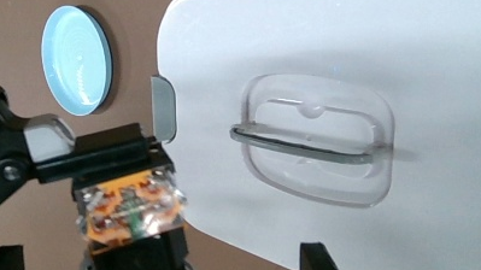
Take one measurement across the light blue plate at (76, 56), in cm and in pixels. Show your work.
Real span ≈ 18.0 cm
Opposite edges: (76, 7), (76, 115)
Span in pixels = 115 - 7 = 108 px
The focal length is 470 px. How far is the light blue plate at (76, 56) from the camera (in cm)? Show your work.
Depth = focal length · real span / span in pixels = 470 · 18.0 / 108 = 78.3 cm
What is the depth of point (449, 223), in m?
0.296
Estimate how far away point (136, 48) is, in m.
0.695
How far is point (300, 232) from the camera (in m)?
0.377
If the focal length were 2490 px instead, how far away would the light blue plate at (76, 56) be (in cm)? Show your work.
Depth = focal length · real span / span in pixels = 2490 · 18.0 / 108 = 415.0 cm
